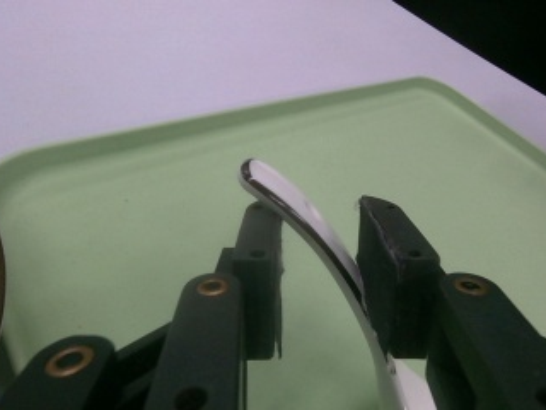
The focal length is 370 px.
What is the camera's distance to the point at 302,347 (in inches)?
5.70

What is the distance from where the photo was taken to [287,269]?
0.552ft

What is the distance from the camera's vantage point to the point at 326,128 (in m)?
0.257

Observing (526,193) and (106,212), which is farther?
(526,193)

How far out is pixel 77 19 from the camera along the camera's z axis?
10.57 inches

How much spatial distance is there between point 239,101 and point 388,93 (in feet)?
0.475

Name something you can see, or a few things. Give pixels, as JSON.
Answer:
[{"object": "handle", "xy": [299, 212]}]

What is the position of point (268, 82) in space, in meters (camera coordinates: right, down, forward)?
(-0.003, -0.093, 0.284)

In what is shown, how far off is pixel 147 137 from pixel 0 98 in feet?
0.257

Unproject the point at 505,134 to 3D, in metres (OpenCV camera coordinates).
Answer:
(0.210, -0.064, 0.325)

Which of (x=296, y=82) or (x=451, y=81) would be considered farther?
(x=451, y=81)

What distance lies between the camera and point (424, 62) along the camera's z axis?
419mm

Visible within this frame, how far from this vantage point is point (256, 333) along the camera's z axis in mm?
78

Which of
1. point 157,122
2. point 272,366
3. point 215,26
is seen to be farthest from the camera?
point 215,26

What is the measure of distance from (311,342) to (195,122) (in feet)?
0.435

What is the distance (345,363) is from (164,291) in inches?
3.01

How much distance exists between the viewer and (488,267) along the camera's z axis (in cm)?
20.8

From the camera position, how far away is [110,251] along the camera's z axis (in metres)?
0.150
